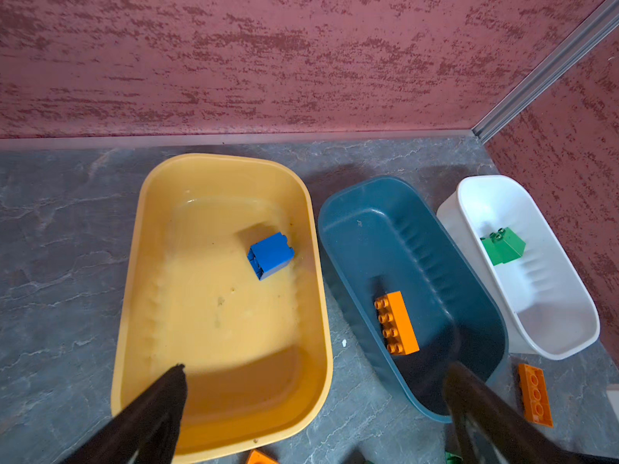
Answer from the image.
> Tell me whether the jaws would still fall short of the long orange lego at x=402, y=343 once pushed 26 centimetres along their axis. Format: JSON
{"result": false}
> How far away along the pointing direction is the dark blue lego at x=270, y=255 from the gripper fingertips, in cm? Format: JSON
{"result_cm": 18.1}
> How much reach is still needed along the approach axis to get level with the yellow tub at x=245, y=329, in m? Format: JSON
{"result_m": 0.142}
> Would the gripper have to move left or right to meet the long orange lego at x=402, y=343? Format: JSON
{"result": "right"}
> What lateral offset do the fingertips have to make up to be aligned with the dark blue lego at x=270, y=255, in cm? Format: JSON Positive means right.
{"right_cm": -4.6}
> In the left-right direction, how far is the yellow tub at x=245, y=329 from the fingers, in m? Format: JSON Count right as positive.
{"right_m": -0.072}
